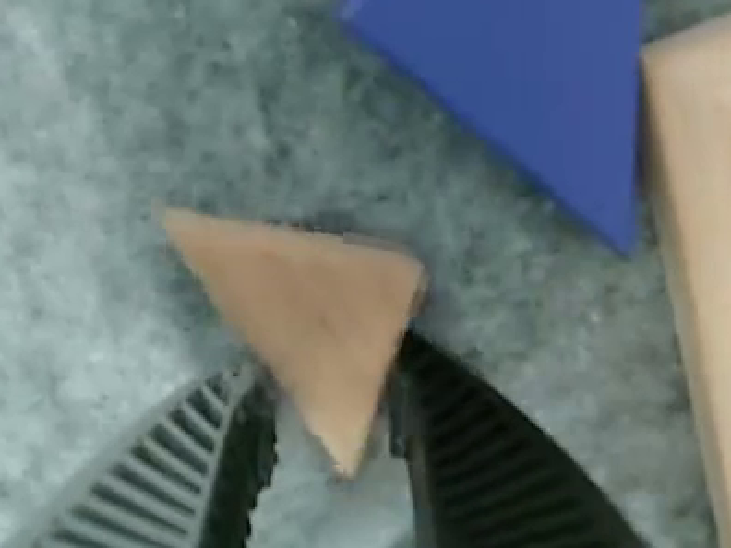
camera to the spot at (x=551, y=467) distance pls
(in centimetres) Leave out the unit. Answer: 9.8
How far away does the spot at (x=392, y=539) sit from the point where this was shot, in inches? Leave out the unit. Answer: 5.3
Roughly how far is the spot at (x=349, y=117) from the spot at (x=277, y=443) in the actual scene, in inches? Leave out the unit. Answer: 2.0
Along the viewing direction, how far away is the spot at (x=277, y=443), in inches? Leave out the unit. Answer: 5.0
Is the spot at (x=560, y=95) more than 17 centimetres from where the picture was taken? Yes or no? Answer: No.
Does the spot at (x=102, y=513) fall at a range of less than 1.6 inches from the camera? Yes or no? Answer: No.
